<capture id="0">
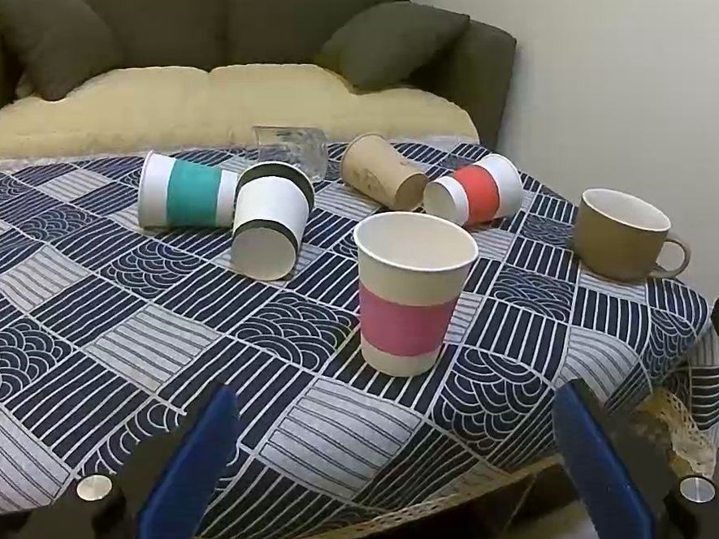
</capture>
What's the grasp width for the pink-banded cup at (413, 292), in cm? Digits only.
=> 6.4
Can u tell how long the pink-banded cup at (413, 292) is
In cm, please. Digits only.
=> 10.8
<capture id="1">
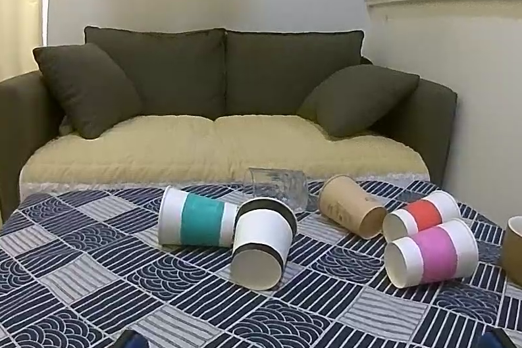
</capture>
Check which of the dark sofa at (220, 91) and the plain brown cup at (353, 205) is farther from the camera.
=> dark sofa
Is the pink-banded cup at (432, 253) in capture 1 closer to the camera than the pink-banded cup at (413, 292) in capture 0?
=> No.
